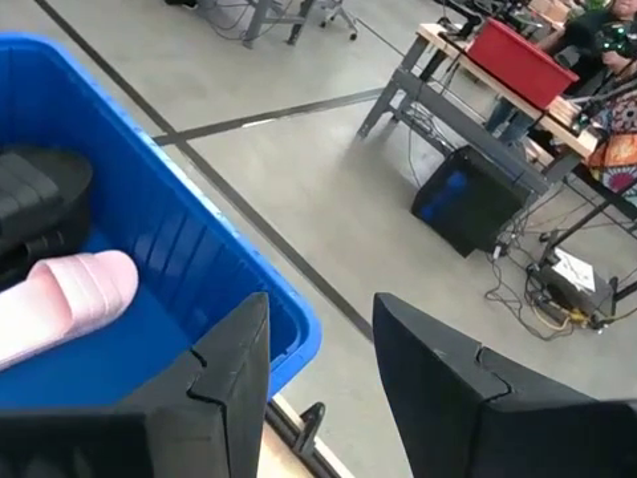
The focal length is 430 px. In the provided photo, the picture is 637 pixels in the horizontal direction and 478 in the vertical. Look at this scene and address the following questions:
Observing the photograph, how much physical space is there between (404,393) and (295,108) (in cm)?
315.2

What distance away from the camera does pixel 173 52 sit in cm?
285.5

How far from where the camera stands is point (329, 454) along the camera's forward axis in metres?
0.574

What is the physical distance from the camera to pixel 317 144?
290.5cm

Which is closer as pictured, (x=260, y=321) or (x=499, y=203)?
(x=260, y=321)

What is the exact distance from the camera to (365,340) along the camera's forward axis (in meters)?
1.972

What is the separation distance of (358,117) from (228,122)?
1.231 m

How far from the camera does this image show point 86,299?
1.644 ft

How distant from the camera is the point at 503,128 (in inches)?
113.87

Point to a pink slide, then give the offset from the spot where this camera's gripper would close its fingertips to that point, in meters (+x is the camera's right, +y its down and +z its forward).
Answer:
(25, 312), offset (-0.327, 0.064, 0.345)

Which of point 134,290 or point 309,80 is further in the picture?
point 309,80

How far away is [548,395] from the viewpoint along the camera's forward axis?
0.065m

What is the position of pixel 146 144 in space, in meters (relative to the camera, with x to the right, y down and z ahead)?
(-0.216, -0.119, 0.527)

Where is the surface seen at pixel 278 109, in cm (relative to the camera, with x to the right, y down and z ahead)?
(-28.3, -89.3, 296.5)

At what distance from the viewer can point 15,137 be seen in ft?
2.019

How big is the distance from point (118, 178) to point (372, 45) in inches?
187.33

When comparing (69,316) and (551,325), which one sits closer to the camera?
(69,316)

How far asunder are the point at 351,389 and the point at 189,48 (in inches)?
99.22
